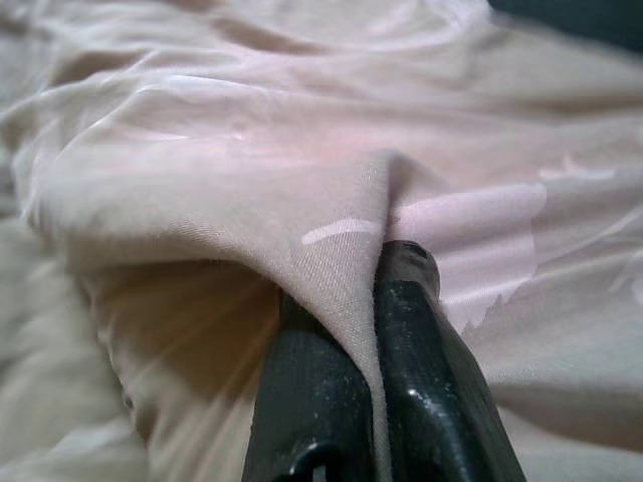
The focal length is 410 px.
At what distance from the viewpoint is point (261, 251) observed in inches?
2.72

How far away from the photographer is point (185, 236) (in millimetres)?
78

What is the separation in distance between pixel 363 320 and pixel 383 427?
0.01 meters

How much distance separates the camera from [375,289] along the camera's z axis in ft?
0.21

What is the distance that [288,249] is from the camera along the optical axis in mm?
69

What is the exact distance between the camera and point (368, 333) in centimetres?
5.9

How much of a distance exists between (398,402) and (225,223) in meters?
0.04

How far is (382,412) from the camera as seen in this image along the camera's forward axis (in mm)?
57

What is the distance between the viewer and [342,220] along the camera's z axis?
7.3 centimetres

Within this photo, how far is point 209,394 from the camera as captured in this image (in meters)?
0.11

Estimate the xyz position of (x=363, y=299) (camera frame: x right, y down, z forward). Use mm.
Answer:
(6, 9, 61)

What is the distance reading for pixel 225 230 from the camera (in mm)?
73

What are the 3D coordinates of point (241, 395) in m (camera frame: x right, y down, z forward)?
(-0.020, 0.038, 0.100)

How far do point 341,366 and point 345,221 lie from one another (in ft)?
0.09

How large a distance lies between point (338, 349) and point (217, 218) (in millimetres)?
35

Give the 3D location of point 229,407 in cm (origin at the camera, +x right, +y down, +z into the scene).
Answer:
(-2.3, 4.2, 10.1)

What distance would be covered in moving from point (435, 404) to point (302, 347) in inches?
0.77
